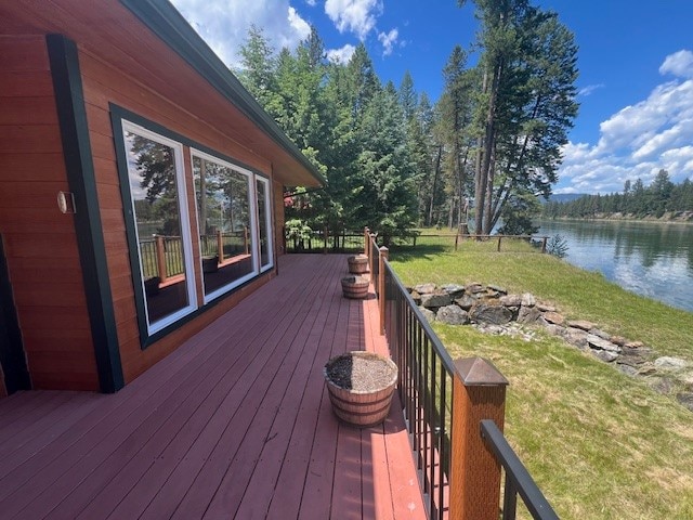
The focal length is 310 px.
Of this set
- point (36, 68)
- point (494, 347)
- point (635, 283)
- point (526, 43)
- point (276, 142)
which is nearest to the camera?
point (36, 68)

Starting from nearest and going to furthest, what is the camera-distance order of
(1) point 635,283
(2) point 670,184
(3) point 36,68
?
(3) point 36,68 → (1) point 635,283 → (2) point 670,184

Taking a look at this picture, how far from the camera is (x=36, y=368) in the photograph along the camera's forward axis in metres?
2.17

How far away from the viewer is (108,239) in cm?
215

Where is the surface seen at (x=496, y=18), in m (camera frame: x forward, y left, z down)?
(13.59, -6.56, -10.55)

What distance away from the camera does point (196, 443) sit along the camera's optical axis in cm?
169

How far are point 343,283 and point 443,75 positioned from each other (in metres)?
23.0

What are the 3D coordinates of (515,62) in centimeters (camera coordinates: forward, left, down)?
(1465, -800, -933)

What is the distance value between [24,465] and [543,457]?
12.3 ft

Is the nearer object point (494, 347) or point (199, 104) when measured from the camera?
point (199, 104)

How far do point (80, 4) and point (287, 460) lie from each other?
2430 millimetres

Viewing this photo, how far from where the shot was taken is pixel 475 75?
1506cm

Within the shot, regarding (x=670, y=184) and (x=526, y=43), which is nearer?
(x=526, y=43)

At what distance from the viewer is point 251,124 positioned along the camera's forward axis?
3.44m

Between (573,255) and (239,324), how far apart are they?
20826mm

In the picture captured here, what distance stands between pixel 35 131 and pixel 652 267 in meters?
20.9

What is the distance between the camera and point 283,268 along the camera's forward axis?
7180 mm

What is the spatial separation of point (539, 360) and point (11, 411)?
5.82 m

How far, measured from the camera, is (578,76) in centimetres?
1524

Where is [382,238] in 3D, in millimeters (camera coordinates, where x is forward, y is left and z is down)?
(12625, -1475, -859)

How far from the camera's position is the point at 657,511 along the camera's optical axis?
2391 mm

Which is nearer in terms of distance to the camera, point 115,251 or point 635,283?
point 115,251

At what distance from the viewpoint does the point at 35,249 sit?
6.66 feet
